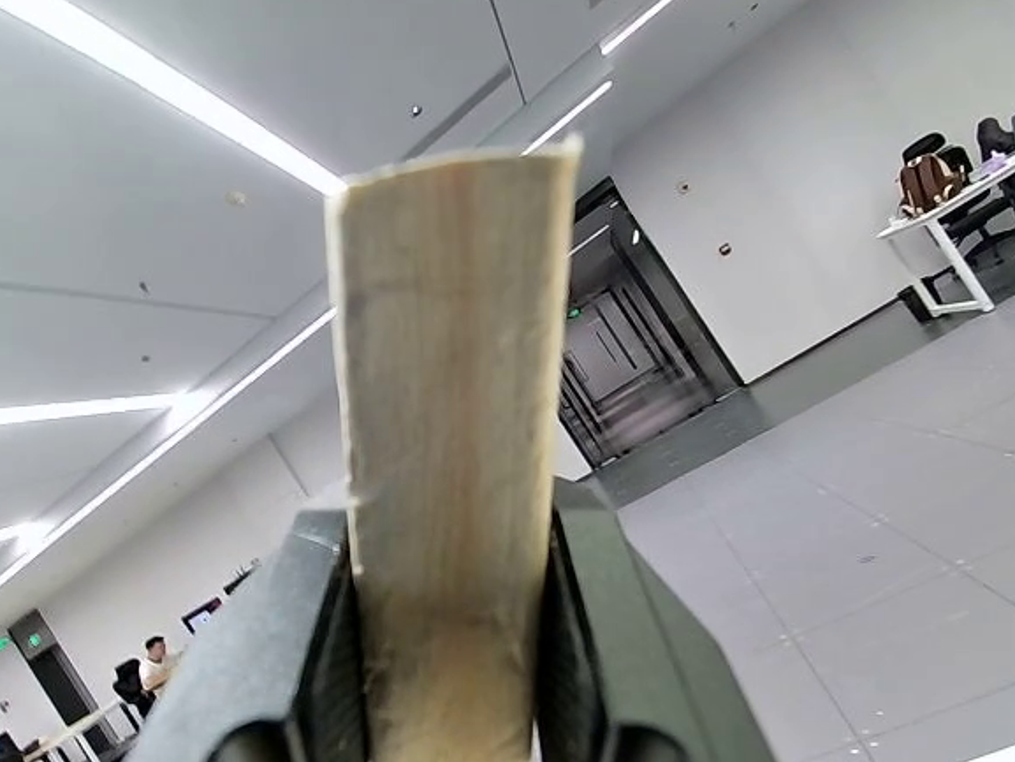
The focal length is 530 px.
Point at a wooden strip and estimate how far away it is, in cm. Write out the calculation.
Pixel: (449, 252)
Edge pixels: (350, 479), (548, 495)
Span in the image = sqrt((548 - 350)^2 + (495 - 479)^2) = 199 px
Real span ≈ 2.4 cm
Distance from the camera = focal length * real span / span in the image = 530 * 2.4 / 199 = 6.4 cm
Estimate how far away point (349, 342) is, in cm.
6.0
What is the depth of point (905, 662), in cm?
115.9
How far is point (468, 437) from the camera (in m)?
0.06
